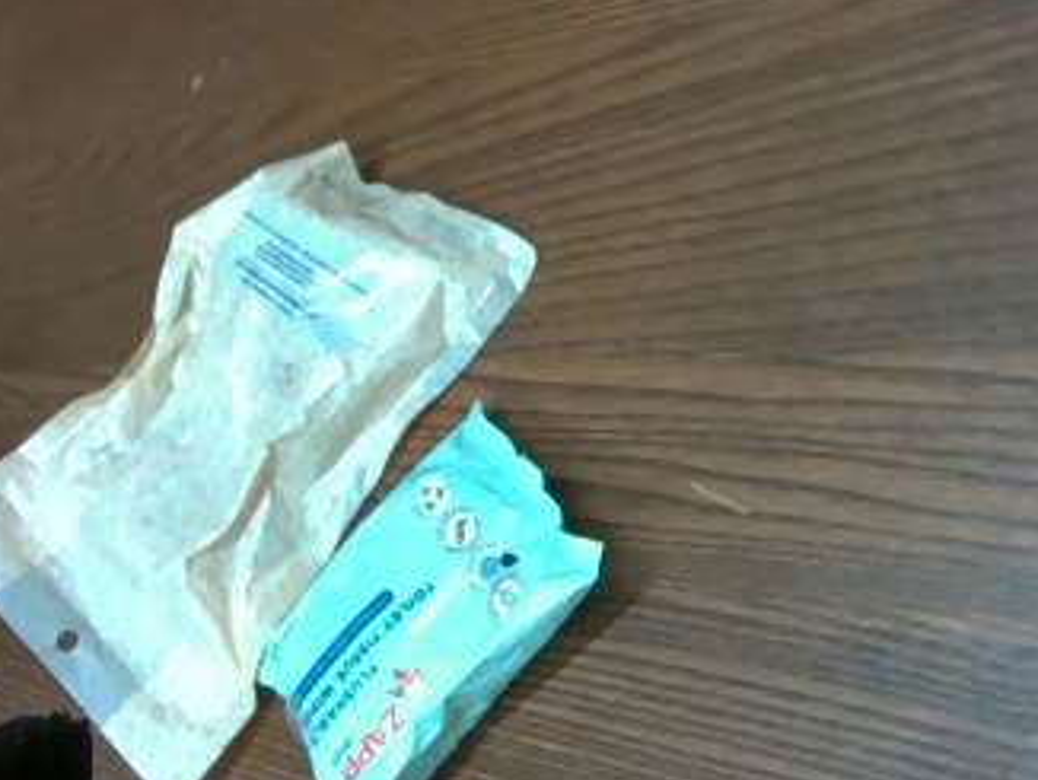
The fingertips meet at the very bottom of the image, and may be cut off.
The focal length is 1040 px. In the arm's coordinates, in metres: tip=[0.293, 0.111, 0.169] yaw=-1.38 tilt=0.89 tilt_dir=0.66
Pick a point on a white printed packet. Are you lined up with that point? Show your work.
White printed packet: pixel (138, 533)
Spot straight below the gripper: (953, 765)
Error right in the image: about -0.278 m
Error up in the image: about 0.078 m
Image right, in the arm's axes = (cos(yaw), sin(yaw)) = (cos(-1.38), sin(-1.38)) = (0.190, -0.982)
Image up, in the arm's axes = (-sin(yaw), cos(yaw)) = (0.982, 0.190)
Move = error right * image right + error up * image up = -0.278 * (0.190, -0.982) + 0.078 * (0.982, 0.190) = (0.024, 0.288) m
New position = tip + move = (0.293, 0.111) + (0.024, 0.288) = (0.317, 0.399) m
Distance to move = sqrt(0.024^2 + 0.288^2) = 0.289 m
Lined up (within 0.02 m)? 0.289 >= 0.02, so no
